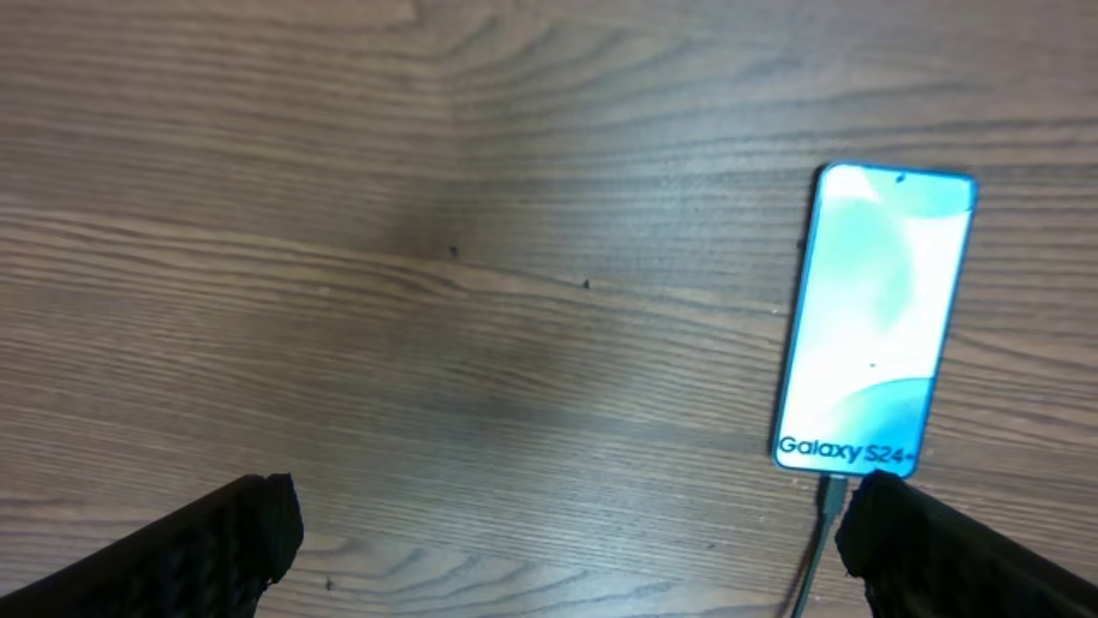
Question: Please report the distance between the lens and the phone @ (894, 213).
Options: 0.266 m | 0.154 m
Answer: 0.266 m

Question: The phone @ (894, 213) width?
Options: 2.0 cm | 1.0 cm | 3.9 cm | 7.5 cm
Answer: 7.5 cm

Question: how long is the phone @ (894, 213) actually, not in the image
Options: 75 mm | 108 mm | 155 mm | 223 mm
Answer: 155 mm

